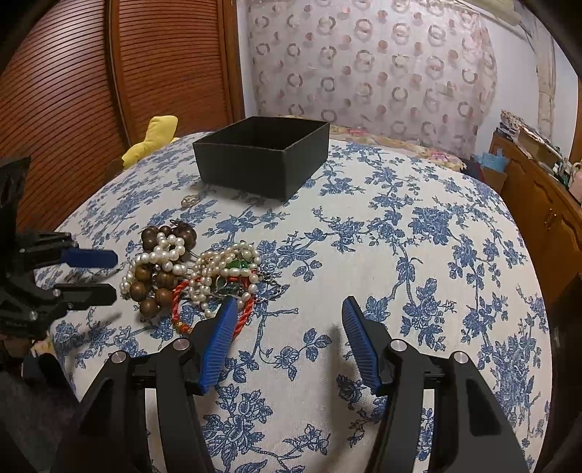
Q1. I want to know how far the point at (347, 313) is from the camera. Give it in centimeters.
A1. 11.0 cm

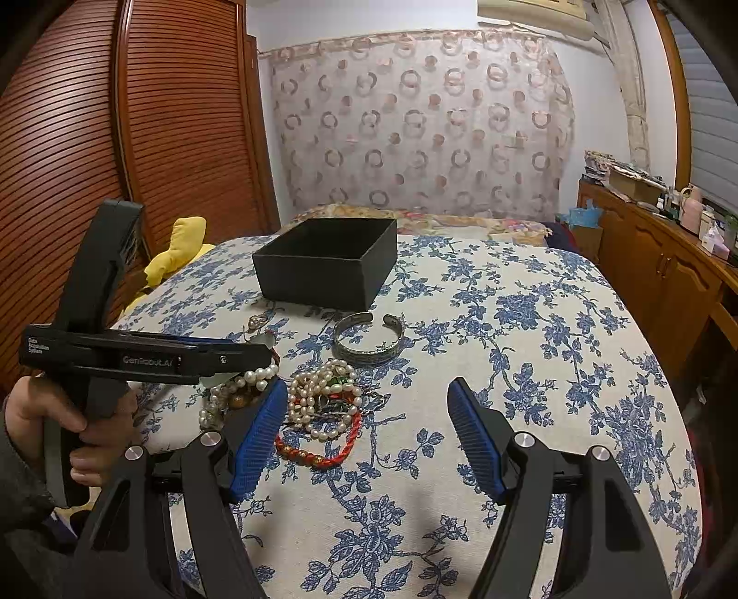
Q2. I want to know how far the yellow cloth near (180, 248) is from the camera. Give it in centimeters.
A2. 61.1 cm

